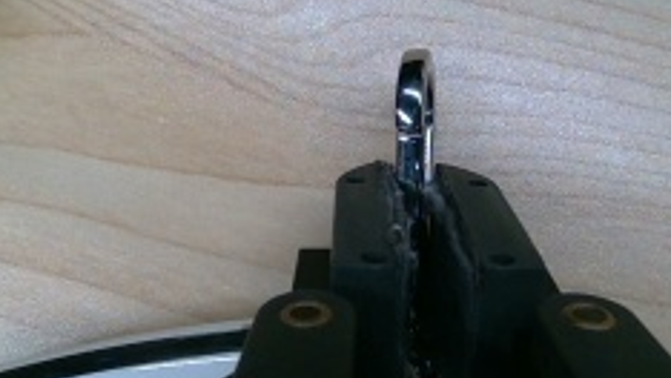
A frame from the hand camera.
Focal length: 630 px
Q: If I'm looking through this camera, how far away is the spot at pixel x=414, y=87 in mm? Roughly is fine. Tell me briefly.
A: 89 millimetres.
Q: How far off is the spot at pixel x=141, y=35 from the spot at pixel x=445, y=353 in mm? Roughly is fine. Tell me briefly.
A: The distance is about 81 millimetres.
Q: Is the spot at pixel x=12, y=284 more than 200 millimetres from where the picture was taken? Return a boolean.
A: false
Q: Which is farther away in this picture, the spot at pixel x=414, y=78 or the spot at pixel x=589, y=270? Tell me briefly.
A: The more distant is the spot at pixel x=589, y=270.
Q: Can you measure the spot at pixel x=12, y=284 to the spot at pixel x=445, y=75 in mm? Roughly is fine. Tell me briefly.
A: That's roughly 87 millimetres.
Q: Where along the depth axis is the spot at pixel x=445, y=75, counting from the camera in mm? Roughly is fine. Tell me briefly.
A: It's about 116 millimetres away.
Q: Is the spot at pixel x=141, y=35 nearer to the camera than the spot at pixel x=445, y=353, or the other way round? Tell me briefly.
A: That's the spot at pixel x=445, y=353.
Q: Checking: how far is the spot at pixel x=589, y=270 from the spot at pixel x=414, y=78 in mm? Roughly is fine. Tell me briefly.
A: Approximately 51 millimetres.
